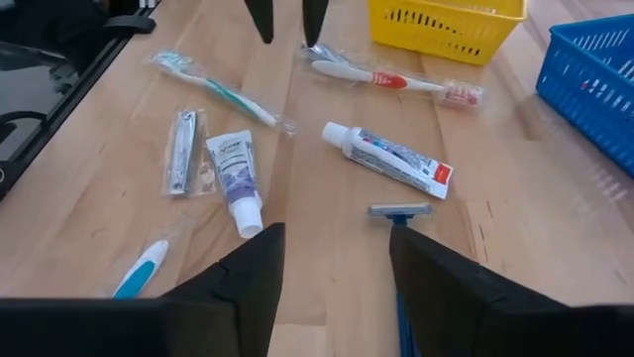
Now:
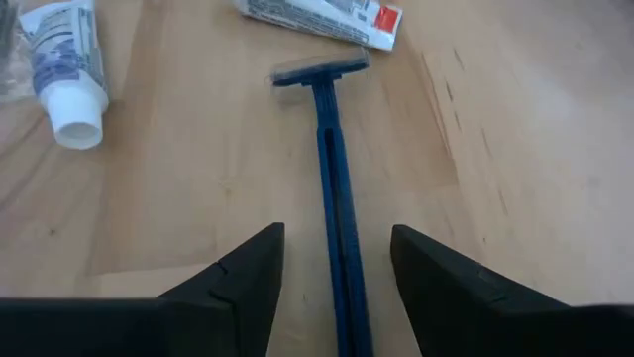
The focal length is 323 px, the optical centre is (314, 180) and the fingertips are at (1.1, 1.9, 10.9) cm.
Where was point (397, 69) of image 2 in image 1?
[447, 212]
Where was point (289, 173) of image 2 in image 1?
[374, 274]
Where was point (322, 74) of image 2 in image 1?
[400, 215]
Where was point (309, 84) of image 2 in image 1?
[391, 218]
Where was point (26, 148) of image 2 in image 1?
[210, 227]
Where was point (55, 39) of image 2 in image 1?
[239, 165]
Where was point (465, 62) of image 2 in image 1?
[494, 213]
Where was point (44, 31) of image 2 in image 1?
[228, 157]
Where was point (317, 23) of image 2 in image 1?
[397, 173]
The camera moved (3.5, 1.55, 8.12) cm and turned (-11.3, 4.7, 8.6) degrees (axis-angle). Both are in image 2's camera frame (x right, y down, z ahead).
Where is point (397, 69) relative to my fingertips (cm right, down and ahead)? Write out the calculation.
Same point in image 1: (447, 212)
Lens distortion: small
Corrected for the turn = (447, 212) rotated by (11.3, -4.7, -8.6) degrees = (416, 130)
Disparity in y = 130 - 69 = 61 px
Pixels from centre = 130 - 180 = -50 px
Depth = (focal length * move down - pixels from centre * move ahead) / disparity = (323 * 1.55 - (-50) * 8.12) / 61 = (500.65 - (-406)) / 61 = 906.65 / 61 = 14.9 cm
Right of the camera = (x - centre x) * depth / focal length = (397 - 314) * 14.9 / 323 = 3.8 cm
Down from the camera = (y - centre y) * depth / focal length = (69 - 180) * 14.9 / 323 = -5.1 cm
Offset = (right, down, depth) - fingertips = (3.8, -5.1, 14.9) - (1.1, 1.9, 10.9) = (2.7, -7.0, 4.0) cm
Between the fingers? no
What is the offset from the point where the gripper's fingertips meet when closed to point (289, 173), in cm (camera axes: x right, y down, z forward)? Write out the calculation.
Same point in image 1: (374, 274)
Lens distortion: small
Corrected for the turn = (374, 274) rotated by (11.3, -4.7, -8.6) degrees = (353, 200)
Disparity in x = 353 - 289 = 64 px
Pixels from centre = 353 - 314 = 39 px
Depth = (focal length * move right - pixels from centre * move ahead) / disparity = (323 * 3.5 - 39 * 8.12) / 64 = (1130.5 - 316.68) / 64 = 813.82 / 64 = 12.7 cm
Right of the camera = (x - centre x) * depth / focal length = (289 - 314) * 12.7 / 323 = -1.0 cm
Down from the camera = (y - centre y) * depth / focal length = (173 - 180) * 12.7 / 323 = -0.3 cm
Offset = (right, down, depth) - fingertips = (-1.0, -0.3, 12.7) - (1.1, 1.9, 10.9) = (-2.1, -2.2, 1.8) cm
Between the fingers? no
